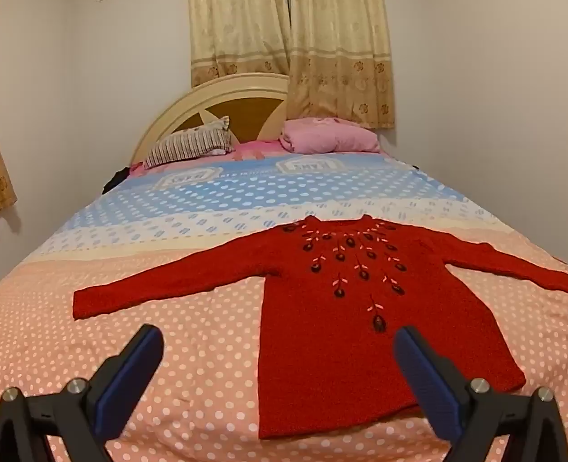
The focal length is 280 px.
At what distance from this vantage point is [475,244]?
530 millimetres

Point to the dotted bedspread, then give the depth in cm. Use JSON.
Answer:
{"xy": [58, 346], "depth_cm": 31.8}

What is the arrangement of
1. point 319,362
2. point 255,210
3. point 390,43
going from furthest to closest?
point 390,43
point 255,210
point 319,362

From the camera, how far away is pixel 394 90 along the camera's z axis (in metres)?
1.872

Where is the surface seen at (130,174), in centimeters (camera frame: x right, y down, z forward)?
(-113.9, -43.5, 180.2)

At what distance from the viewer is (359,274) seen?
46.8cm

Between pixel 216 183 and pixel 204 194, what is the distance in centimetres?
13.5

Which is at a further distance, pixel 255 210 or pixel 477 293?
pixel 255 210

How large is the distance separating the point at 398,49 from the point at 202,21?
4.968 feet

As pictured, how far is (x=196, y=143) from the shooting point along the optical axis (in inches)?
66.44

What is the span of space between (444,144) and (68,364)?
2.596m

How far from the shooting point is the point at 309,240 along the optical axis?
593mm

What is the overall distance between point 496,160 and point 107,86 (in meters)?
2.958

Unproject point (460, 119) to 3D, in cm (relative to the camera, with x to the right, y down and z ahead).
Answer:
(136.9, -88.4, 169.2)

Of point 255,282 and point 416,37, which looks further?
point 416,37

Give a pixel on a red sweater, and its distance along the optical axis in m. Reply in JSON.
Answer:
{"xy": [343, 301], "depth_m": 0.404}

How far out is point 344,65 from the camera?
5.678 ft

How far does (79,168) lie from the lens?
1.840 m

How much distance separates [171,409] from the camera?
0.259 m
